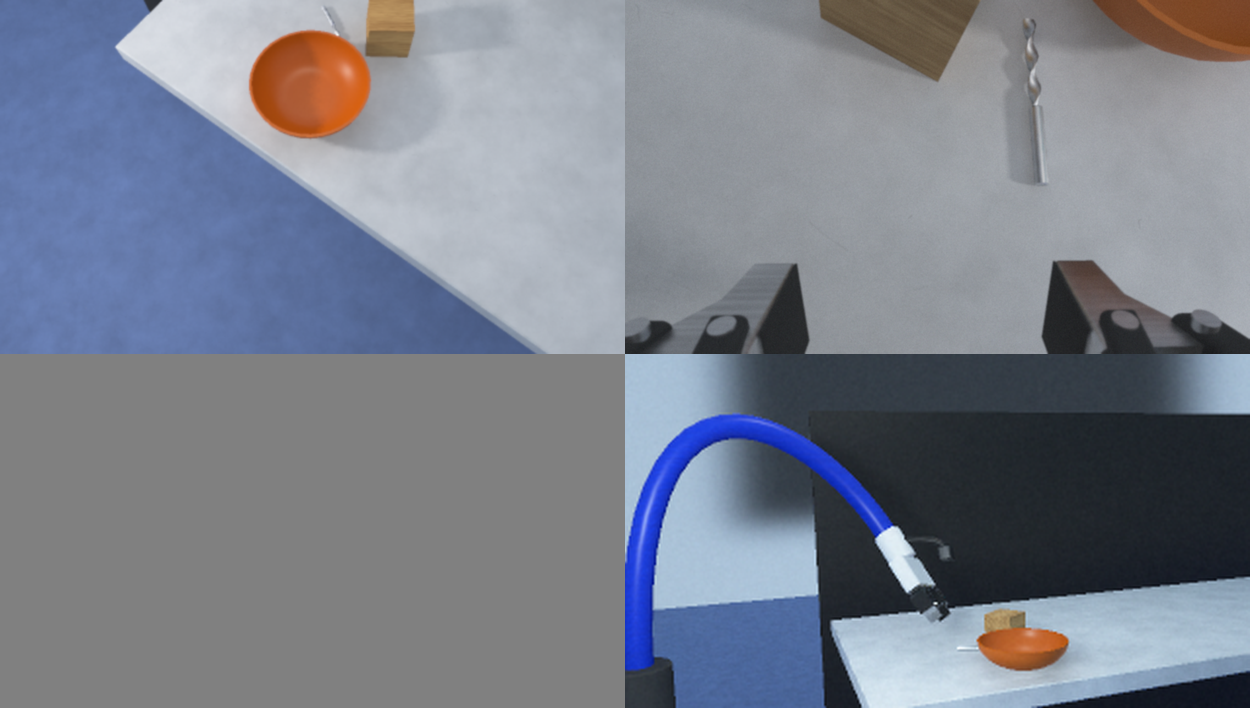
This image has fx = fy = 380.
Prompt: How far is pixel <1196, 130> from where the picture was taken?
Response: 17.5 cm

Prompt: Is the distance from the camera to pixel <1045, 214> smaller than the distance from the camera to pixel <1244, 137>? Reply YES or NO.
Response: YES

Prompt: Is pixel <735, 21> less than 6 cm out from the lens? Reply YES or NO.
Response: NO

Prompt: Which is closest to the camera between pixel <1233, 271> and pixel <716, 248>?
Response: Pixel <716, 248>

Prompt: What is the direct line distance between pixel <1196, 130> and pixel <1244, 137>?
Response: 2.7 cm

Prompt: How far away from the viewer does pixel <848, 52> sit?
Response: 14.4 cm

